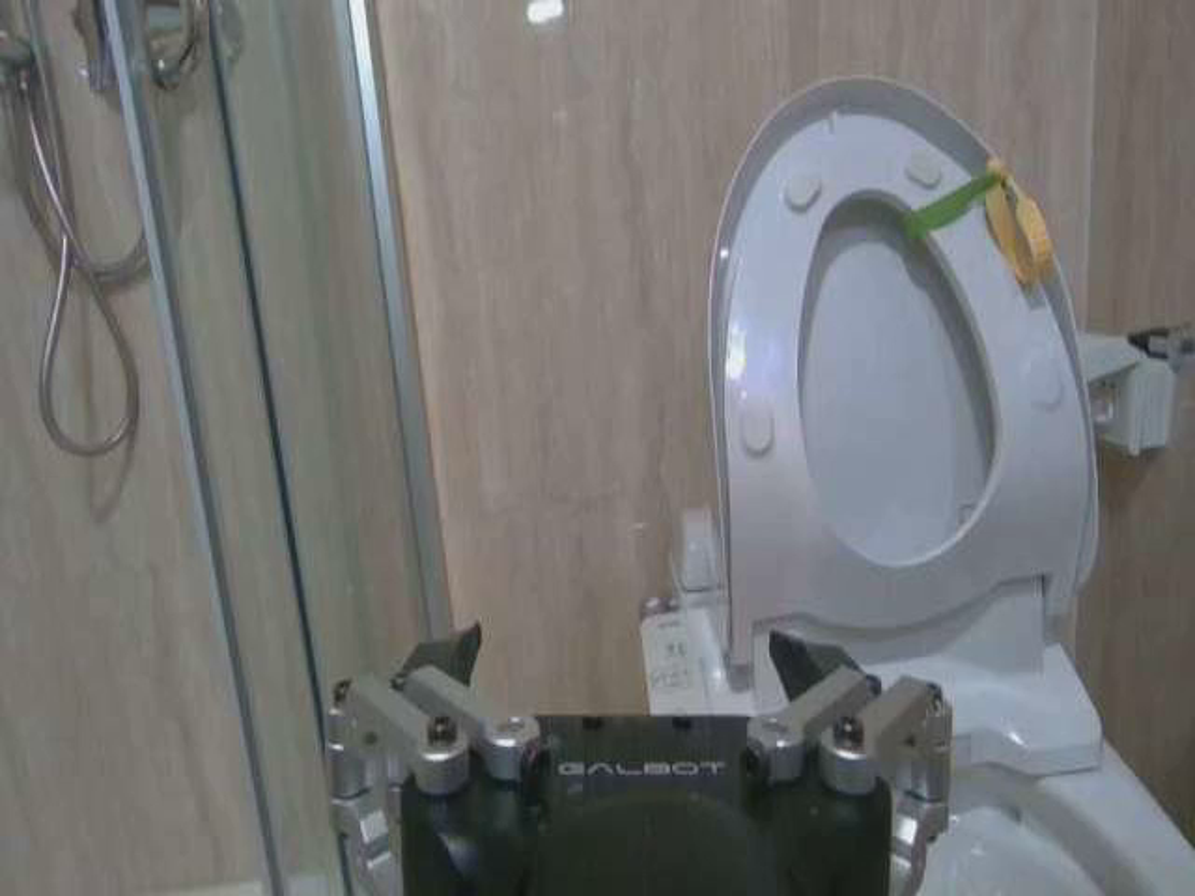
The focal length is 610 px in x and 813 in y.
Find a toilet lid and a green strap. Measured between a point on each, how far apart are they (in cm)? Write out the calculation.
Toilet lid: pixel (902, 428), depth ≈ 68.9 cm
Green strap: pixel (953, 206), depth ≈ 63.8 cm
Offset in the image plane ≈ 17.8 cm
Depth offset = 68.9 - 63.8 = 5.1 cm
Distance = √(offset in the image plane² + depth offset²) = √(17.8² + 5.1²) = 18.5 cm
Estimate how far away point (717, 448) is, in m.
0.630
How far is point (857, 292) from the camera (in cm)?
68.7
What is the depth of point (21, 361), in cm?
95.8
